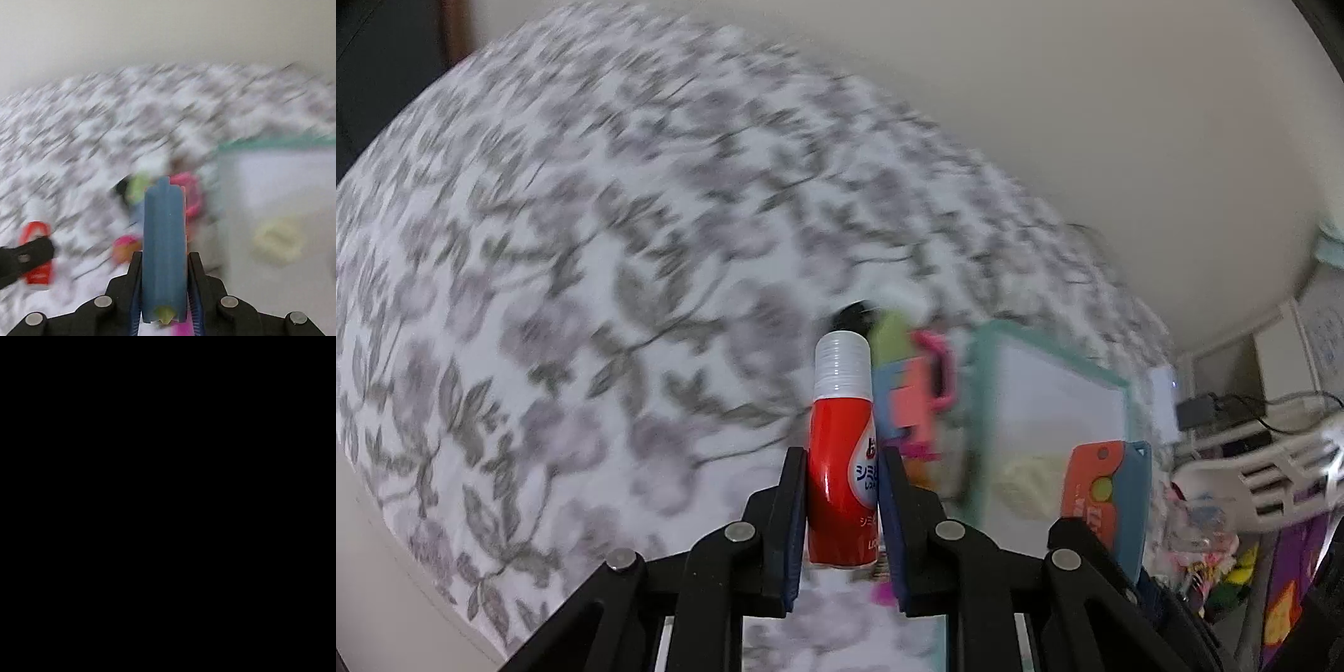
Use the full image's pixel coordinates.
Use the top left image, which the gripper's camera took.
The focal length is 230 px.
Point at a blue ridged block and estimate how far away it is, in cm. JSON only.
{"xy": [164, 245], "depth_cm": 10.2}
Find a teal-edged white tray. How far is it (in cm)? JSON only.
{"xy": [300, 196], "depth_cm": 25.5}
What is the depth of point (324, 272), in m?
0.20
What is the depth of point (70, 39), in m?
0.48
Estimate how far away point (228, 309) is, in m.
0.07
